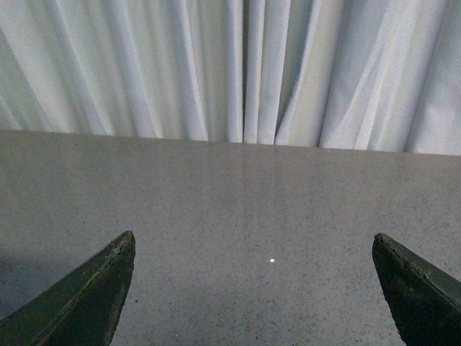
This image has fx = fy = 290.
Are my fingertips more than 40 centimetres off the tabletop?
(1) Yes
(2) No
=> 2
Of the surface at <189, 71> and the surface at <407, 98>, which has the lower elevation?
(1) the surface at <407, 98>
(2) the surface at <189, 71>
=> 1
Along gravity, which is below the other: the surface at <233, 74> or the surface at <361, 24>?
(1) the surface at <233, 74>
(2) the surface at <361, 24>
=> 1
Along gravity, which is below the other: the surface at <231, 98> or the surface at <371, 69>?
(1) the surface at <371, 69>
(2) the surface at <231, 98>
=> 2
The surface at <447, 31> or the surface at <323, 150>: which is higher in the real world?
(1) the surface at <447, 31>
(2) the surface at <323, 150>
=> 1
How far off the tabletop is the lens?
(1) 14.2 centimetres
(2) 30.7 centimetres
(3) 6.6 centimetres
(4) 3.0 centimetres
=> 2
